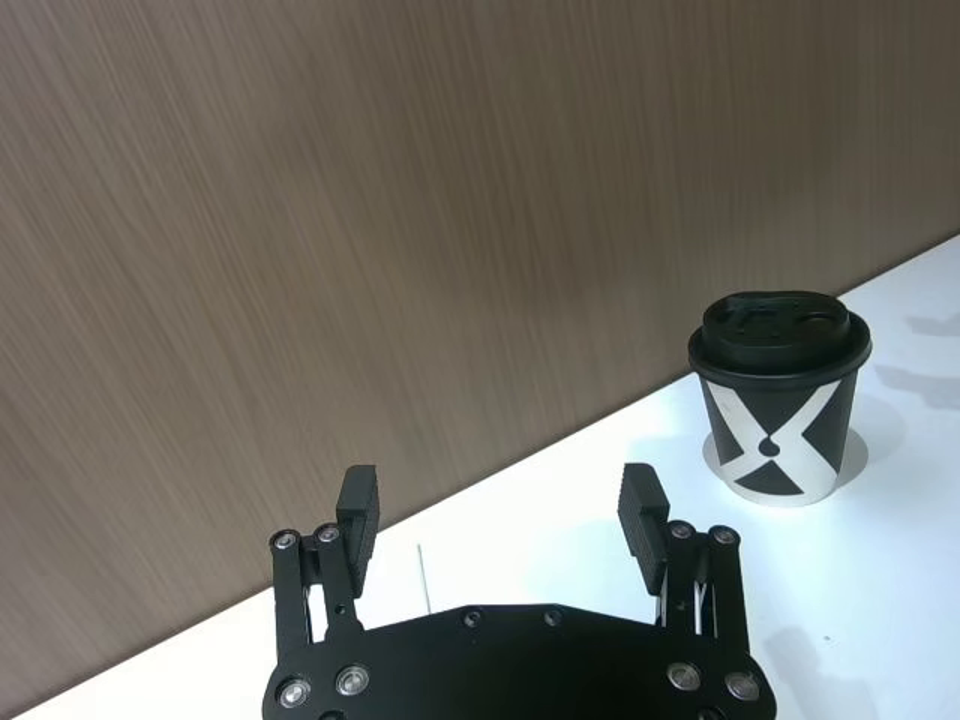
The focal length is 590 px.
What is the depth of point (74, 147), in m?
0.280
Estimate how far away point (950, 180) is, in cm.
58.6
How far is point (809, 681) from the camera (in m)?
0.248
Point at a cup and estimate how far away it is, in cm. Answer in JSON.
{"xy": [777, 359], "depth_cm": 29.2}
